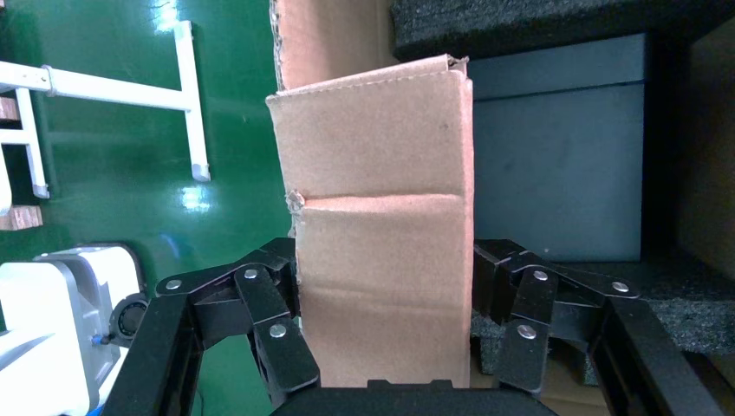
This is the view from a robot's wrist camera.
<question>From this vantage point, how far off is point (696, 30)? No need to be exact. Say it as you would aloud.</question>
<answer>thirty-three centimetres</answer>
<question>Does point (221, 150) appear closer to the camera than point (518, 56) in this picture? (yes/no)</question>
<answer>no</answer>
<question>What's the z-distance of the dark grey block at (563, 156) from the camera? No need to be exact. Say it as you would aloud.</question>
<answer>thirty-eight centimetres</answer>
